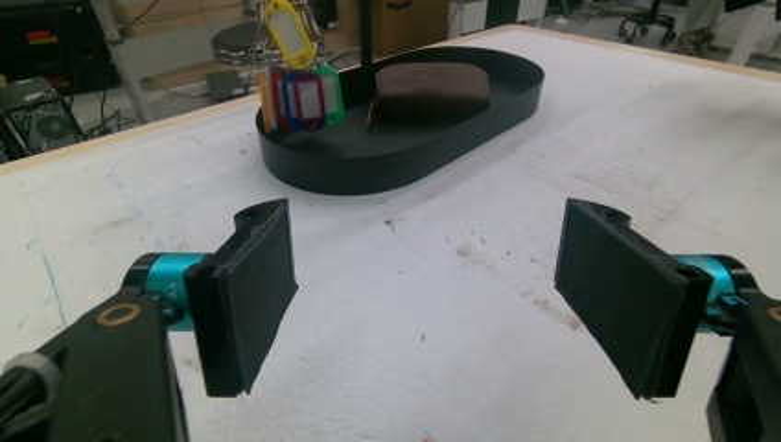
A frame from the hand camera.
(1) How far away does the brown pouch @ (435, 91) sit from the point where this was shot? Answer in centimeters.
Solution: 35.4 cm
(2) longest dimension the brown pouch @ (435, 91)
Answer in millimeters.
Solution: 100 mm
